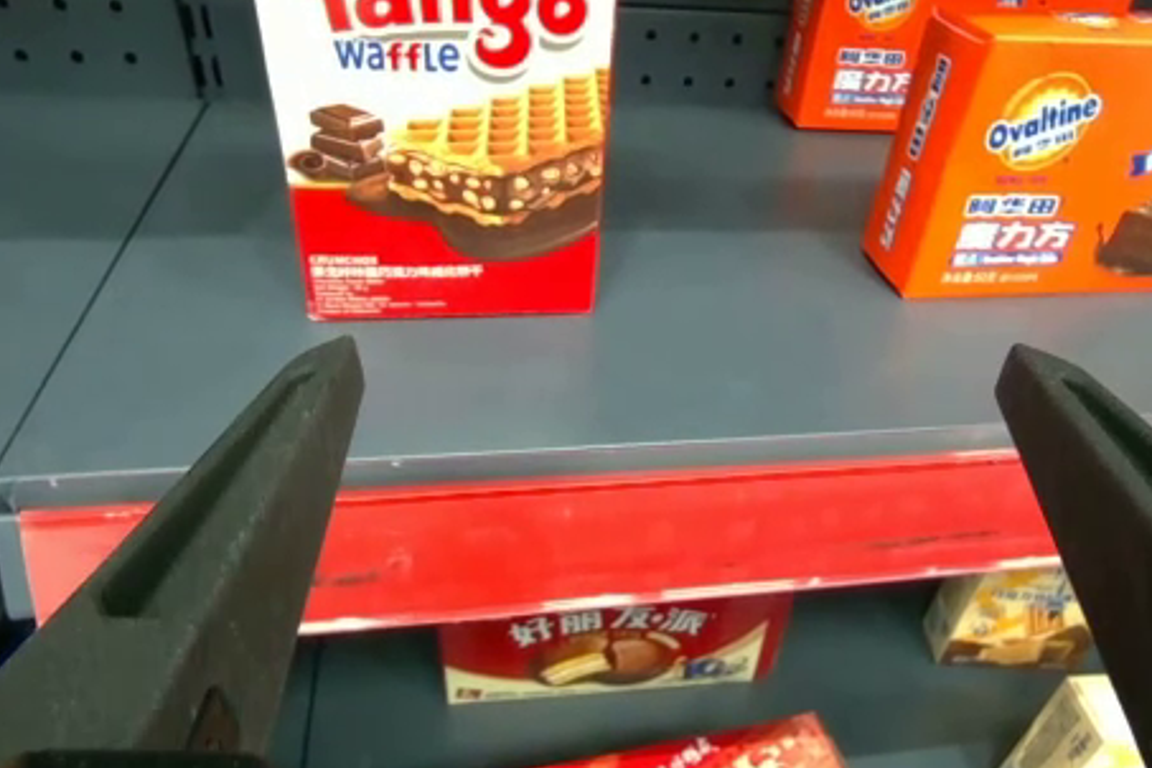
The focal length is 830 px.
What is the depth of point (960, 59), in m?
0.295
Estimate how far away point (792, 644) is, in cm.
72.0
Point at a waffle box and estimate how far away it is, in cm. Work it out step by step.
Location: (436, 113)
Endpoints: (278, 128), (609, 128)
Span in pixels = 609 − 278 = 331 px
Physical span ≈ 10.6 cm
Distance = focal length × physical span ÷ span in pixels = 830 × 10.6 ÷ 331 = 26.6 cm
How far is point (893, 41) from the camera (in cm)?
48.0
